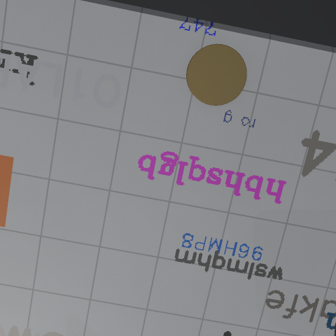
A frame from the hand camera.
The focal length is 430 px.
Prompt: is the coin located at (216, 74) more distant from the lens than the spot at pixel (329, 29)
(a) No
(b) Yes
Response: (a)

Prompt: Depth reading at the spot at pixel (327, 173)?
(a) 30.6 cm
(b) 15.4 cm
(c) 21.7 cm
(d) 43.2 cm
Response: (b)

Prompt: Say the depth of the spot at pixel (276, 169).
(a) 56.9 cm
(b) 15.3 cm
(c) 29.5 cm
(d) 7.9 cm
Response: (b)

Prompt: Is the spot at pixel (204, 228) more distant from the camera than 40 cm?
(a) Yes
(b) No
Response: (b)

Prompt: what is distance of the spot at pixel (49, 130) to the camera
(a) 65.0 cm
(b) 31.0 cm
(c) 14.8 cm
Response: (c)

